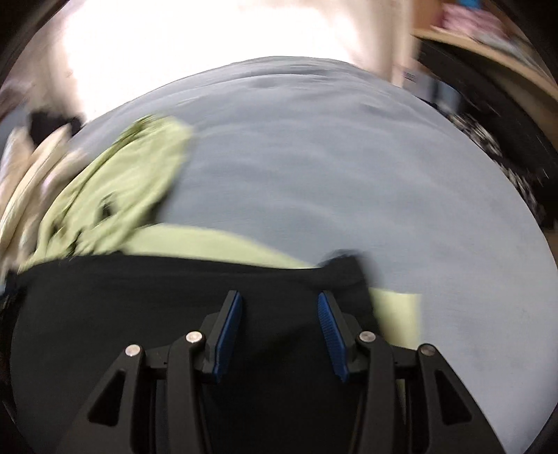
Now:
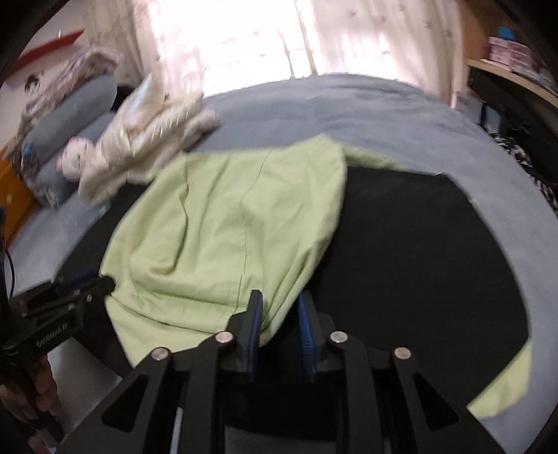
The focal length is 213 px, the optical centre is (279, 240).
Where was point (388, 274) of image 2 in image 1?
out of view
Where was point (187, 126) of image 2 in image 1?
[41, 189]
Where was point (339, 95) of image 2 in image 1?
[231, 89]
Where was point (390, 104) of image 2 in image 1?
[295, 90]
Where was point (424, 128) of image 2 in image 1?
[338, 121]
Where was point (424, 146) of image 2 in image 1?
[326, 161]
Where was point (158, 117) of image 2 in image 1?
[18, 186]
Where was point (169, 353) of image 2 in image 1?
on the gripper
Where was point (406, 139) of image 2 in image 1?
[294, 152]
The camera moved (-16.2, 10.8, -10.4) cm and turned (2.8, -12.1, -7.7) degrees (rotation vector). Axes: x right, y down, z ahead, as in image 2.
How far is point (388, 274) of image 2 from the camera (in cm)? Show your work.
Same point in image 1: out of view, so can't triangulate
Depth ≈ 14.2 cm
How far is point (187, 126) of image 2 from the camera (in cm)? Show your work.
Same point in image 1: (41, 189)
Lens distortion: too large to triangulate
Depth ≈ 37.2 cm
